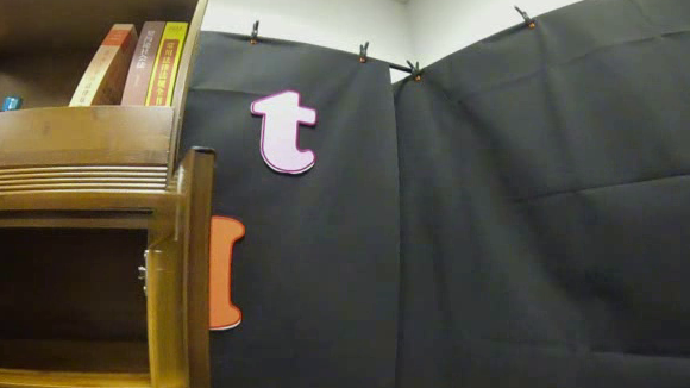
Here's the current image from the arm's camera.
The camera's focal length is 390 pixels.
<question>Is it the shoe cabinet at <16, 164> or point <290, 108> that's farther from the camera?</question>
<answer>point <290, 108></answer>
<question>Tell me the distance between point <290, 108> and the shoe cabinet at <16, 164>.</question>
<answer>approximately 90.7 cm</answer>
<question>At what distance from the camera does point <85, 169> appear?</question>
<answer>approximately 36.7 cm</answer>
<question>what is distance between point <336, 57> and point <106, 186></question>
<answer>approximately 118.3 cm</answer>
<question>When you look at this picture and think about how far things are from the camera, which would you say is nearer, point <336, 57> or point <106, 186>?</question>
<answer>point <106, 186></answer>
<question>Is point <325, 20> or point <609, 286> the nearer one?</question>
<answer>point <609, 286></answer>
<question>What's the camera's distance to point <229, 56>?</question>
<answer>approximately 117.4 cm</answer>
